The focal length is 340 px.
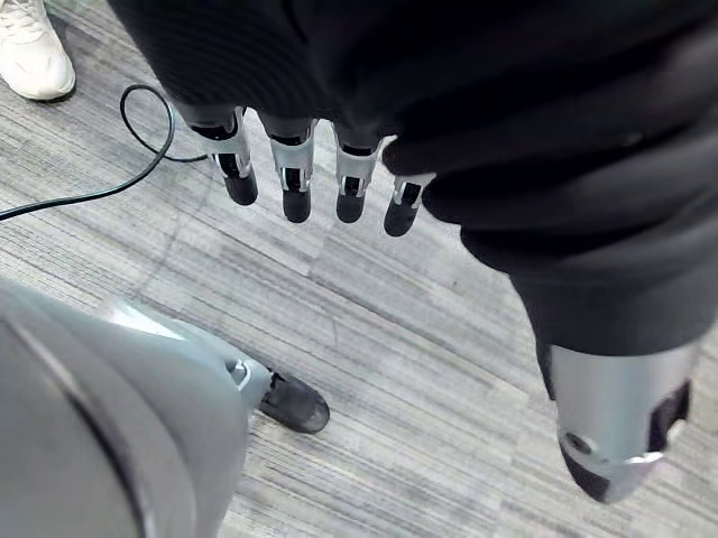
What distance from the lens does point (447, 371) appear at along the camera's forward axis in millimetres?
570

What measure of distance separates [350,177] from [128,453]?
5.89 inches

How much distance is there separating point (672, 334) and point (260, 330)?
19.77 inches

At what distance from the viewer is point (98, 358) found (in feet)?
0.461

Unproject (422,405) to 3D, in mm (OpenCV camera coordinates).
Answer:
(87, 203, 550)

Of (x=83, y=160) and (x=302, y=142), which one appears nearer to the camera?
(x=302, y=142)

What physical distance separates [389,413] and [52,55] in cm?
77.2

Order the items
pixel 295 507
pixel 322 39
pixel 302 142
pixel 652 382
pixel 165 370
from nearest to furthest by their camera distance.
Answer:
pixel 322 39, pixel 652 382, pixel 302 142, pixel 165 370, pixel 295 507

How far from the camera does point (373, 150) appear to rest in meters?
0.147

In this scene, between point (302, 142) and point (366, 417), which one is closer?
point (302, 142)

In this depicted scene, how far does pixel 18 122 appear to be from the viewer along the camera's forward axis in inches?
20.03

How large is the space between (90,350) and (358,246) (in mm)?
469

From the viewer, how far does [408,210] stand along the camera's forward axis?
178 millimetres

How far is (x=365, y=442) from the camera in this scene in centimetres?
52.2

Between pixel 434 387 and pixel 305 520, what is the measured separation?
26.8 centimetres

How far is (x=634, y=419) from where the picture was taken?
9.2 centimetres

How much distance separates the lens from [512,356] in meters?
0.600

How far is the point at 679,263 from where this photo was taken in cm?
6.5

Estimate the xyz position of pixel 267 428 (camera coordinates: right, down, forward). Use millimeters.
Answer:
(-148, 218, 499)

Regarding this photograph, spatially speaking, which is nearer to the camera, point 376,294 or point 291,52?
point 291,52

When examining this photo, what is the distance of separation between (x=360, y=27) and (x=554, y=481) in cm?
70.6

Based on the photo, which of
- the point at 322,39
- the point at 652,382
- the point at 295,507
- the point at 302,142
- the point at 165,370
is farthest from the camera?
the point at 295,507

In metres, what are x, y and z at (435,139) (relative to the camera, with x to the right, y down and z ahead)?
(0.014, -0.028, 0.068)
